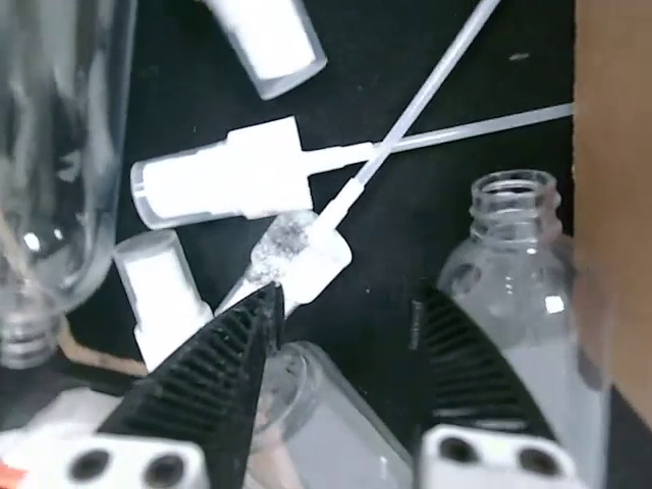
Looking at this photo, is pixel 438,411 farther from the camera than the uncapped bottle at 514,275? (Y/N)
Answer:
N
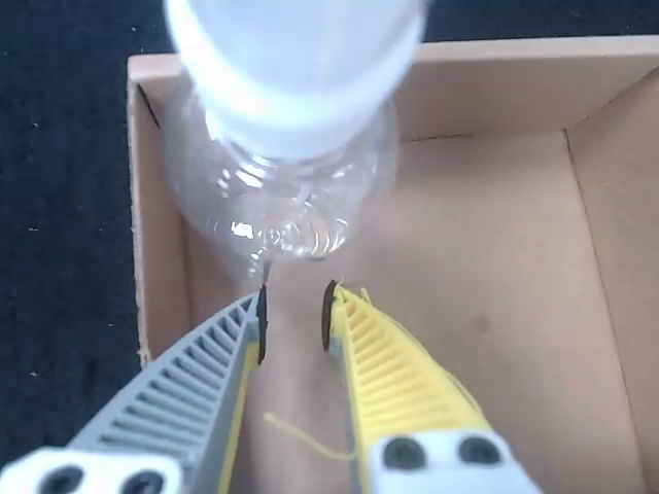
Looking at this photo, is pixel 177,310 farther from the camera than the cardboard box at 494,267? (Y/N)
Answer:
N
